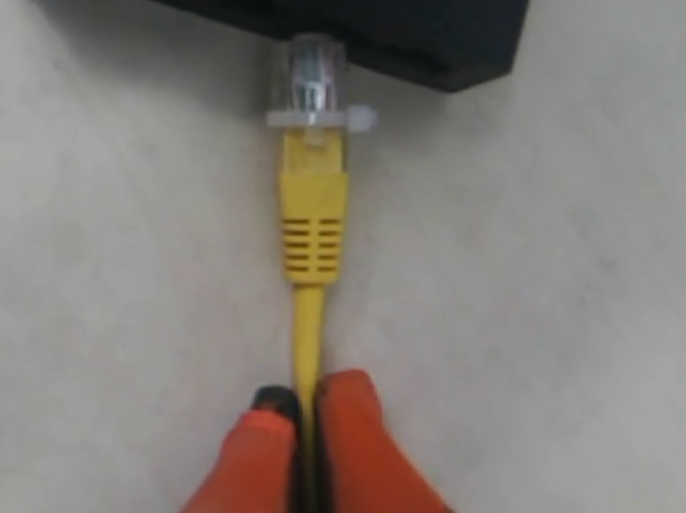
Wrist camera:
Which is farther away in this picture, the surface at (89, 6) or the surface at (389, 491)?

surface at (89, 6)

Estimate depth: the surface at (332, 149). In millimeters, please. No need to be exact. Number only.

115

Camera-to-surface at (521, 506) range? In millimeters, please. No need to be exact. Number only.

148

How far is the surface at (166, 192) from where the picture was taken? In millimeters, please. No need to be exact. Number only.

126

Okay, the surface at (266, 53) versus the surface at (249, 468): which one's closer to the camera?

surface at (249, 468)

